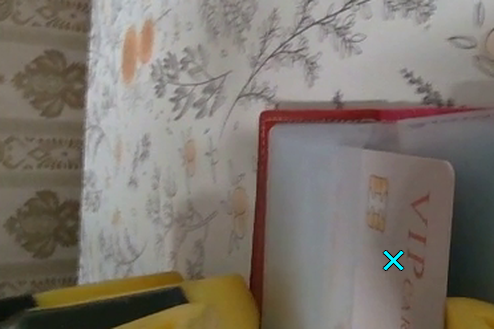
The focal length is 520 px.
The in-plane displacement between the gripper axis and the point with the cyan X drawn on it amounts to 1.2cm to the right and 0.6cm up.
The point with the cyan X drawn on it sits 10.1cm from the camera.
